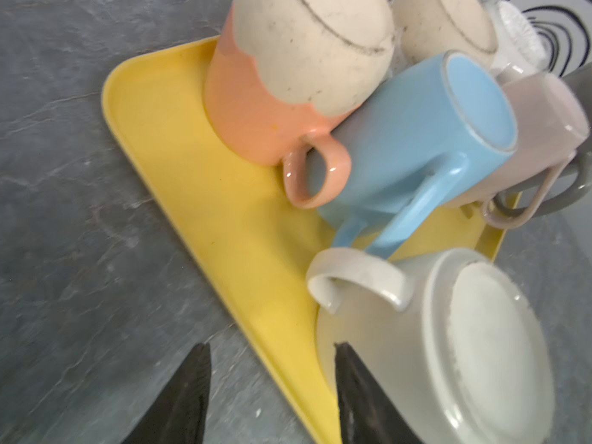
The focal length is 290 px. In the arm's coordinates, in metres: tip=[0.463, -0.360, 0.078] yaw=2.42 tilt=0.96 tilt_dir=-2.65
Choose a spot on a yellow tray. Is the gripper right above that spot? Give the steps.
Yellow tray: at (251, 239)
Where the gripper would land: (211, 347)
Gap right in the picture ≈ 0.019 m
Gap up in the picture ≈ 0.055 m
Picture right, in the arm's axes = (cos(yaw), sin(yaw)) = (cos(2.42), sin(2.42)) = (-0.751, 0.661)
Picture up, in the arm's axes = (-sin(yaw), cos(yaw)) = (-0.661, -0.751)
Move = gap right × picture right + gap up × picture up = 0.019 × (-0.751, 0.661) + 0.055 × (-0.661, -0.751) = (-0.051, -0.029) m
Target = tip + move = (0.463, -0.360) + (-0.051, -0.029) = (0.412, -0.389) m
Length of the move = √((-0.051)² + (-0.029)²) = 0.059 m
Lined up (within 0.02 m)? 0.059 ≥ 0.02, so no
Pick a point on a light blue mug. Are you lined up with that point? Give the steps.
Light blue mug: at (431, 134)
Where the gripper would land: (211, 347)
Gap right in the picture ≈ 0.071 m
Gap up in the picture ≈ 0.086 m
Picture right, in the arm's axes = (cos(yaw), sin(yaw)) = (cos(2.42), sin(2.42)) = (-0.751, 0.661)
Picture up, in the arm's axes = (-sin(yaw), cos(yaw)) = (-0.661, -0.751)
Move = gap right × picture right + gap up × picture up = 0.071 × (-0.751, 0.661) + 0.086 × (-0.661, -0.751) = (-0.110, -0.018) m
Target = tip + move = (0.463, -0.360) + (-0.110, -0.018) = (0.353, -0.378) m
Length of the move = √((-0.110)² + (-0.018)²) = 0.111 m
Lined up (within 0.02 m)? 0.111 ≥ 0.02, so no
